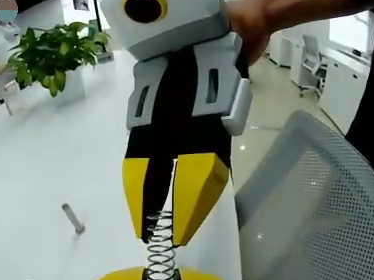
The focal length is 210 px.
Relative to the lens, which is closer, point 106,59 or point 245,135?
point 106,59

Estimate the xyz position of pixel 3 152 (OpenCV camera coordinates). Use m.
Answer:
(-0.539, 0.014, 0.453)

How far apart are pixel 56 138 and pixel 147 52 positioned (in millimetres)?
472

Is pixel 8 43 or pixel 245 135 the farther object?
pixel 245 135

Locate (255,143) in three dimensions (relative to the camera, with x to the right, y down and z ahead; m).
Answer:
(0.613, 0.018, 1.826)

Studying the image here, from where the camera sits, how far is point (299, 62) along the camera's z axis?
2819 mm

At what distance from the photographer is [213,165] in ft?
0.315

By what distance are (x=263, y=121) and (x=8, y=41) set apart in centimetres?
239.4

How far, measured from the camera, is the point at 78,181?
0.352 m

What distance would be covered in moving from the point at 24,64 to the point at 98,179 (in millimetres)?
533

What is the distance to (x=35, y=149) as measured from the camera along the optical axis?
453 millimetres

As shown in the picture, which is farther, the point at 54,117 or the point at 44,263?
the point at 54,117

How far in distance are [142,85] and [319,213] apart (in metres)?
0.241

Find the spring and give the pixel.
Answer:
(161, 254)

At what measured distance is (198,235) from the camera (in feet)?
0.861

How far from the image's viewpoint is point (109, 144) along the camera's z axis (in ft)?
1.474

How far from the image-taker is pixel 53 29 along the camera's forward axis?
540 millimetres

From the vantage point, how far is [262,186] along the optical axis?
0.942ft
